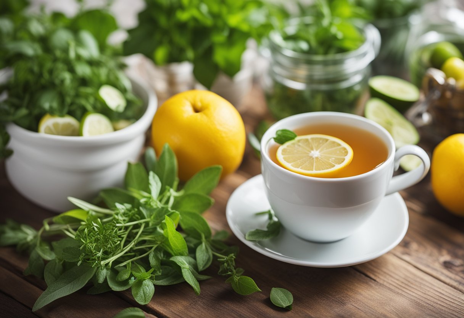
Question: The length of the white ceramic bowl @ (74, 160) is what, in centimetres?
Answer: About 13.2 cm

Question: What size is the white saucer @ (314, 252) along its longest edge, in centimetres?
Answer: About 13.8 cm

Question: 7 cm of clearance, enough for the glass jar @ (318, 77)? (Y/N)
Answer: N

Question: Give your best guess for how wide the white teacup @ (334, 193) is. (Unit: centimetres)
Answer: About 12.5 cm

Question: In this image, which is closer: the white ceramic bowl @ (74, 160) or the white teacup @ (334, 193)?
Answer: The white teacup

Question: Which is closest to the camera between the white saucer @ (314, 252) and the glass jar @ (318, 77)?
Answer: The white saucer

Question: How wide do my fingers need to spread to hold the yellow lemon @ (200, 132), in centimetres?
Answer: About 8.3 cm

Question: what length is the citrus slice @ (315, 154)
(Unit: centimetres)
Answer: About 5.9 cm

